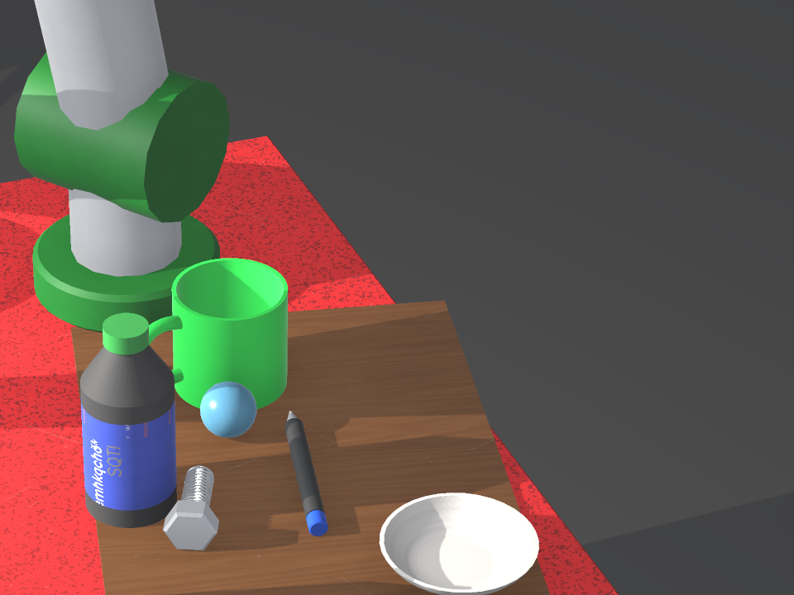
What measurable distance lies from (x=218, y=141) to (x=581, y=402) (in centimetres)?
133.0

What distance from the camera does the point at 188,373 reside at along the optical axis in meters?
1.796

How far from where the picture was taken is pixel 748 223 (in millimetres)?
3506

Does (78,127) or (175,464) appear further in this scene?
(78,127)

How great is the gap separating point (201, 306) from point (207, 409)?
108 mm

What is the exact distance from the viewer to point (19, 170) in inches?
140.41

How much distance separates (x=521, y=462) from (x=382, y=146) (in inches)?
30.72

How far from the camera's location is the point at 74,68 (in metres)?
1.775

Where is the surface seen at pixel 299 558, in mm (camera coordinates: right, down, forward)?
(-64, 173, 1666)

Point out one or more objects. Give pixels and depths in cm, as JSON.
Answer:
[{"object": "ball", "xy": [228, 409], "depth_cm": 175.1}, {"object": "marker", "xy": [305, 476], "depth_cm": 172.0}]

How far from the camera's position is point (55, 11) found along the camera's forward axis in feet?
5.716

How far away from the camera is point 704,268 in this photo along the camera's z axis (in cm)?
340.4

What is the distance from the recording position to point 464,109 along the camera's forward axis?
3.760m

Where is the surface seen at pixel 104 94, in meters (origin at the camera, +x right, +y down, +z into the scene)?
(-0.208, -0.144, 1.787)

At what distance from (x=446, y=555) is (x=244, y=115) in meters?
2.120

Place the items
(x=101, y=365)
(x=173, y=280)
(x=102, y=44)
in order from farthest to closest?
(x=173, y=280)
(x=102, y=44)
(x=101, y=365)

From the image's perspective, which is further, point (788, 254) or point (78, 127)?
point (788, 254)

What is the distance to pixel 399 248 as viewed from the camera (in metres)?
3.422
